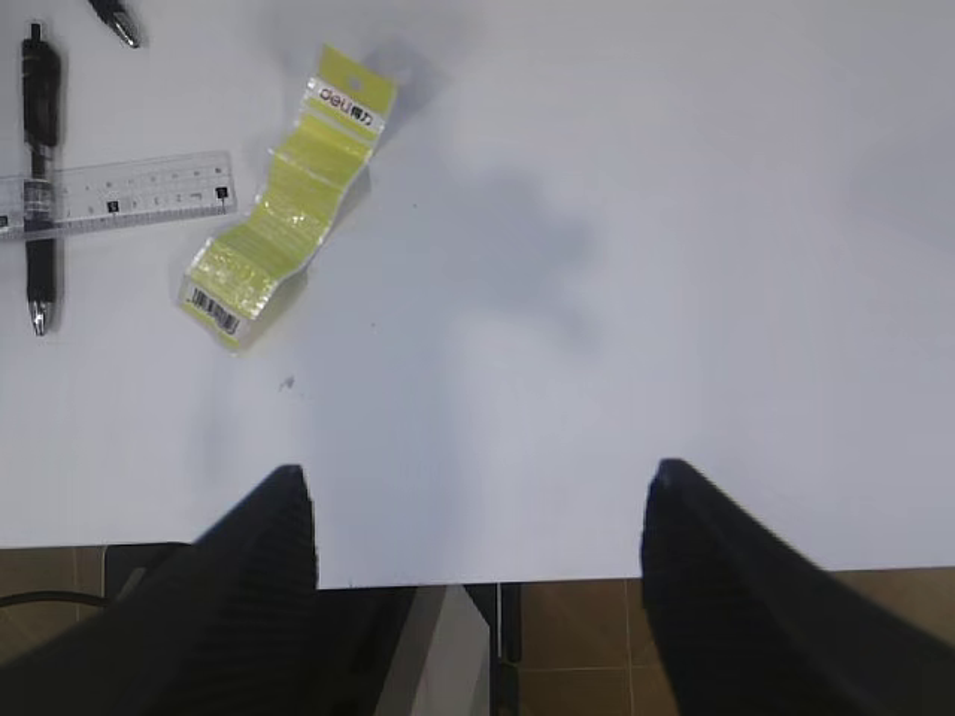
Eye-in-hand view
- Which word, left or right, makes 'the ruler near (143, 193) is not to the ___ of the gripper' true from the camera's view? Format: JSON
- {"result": "right"}
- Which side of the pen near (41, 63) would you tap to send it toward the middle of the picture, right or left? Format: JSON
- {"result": "left"}
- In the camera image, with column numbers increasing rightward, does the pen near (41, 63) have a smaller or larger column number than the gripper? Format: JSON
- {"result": "smaller"}
